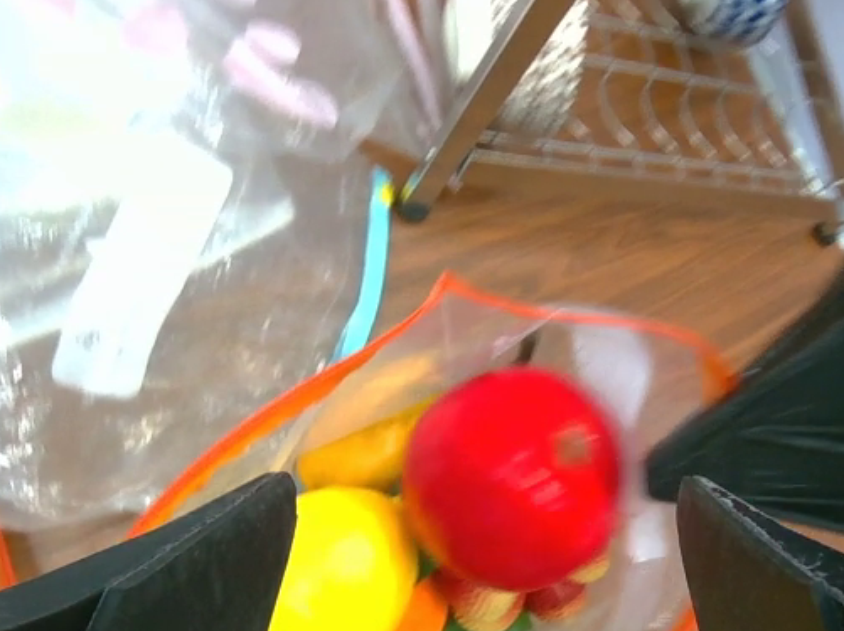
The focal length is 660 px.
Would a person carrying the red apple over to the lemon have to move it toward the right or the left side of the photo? Left
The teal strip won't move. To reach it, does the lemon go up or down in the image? Up
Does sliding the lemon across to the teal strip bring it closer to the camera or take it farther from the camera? Farther
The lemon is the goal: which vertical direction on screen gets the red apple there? Down
